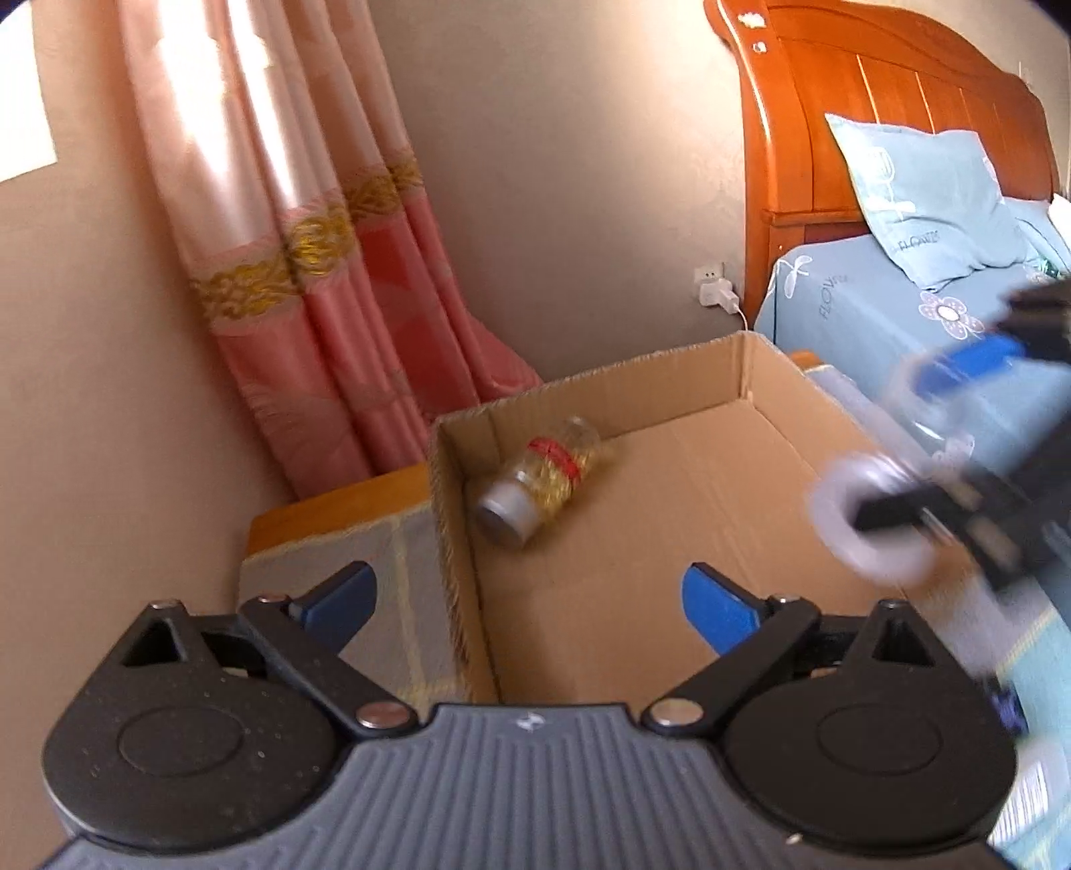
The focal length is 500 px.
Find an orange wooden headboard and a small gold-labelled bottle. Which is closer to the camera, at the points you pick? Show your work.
Orange wooden headboard: at (853, 79), depth ≈ 70.2 cm
Small gold-labelled bottle: at (533, 487), depth ≈ 30.1 cm
Comparison: 30.1 < 70.2
Closer: small gold-labelled bottle
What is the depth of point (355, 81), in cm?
46.0
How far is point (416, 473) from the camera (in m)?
0.405
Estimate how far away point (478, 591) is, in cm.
29.4
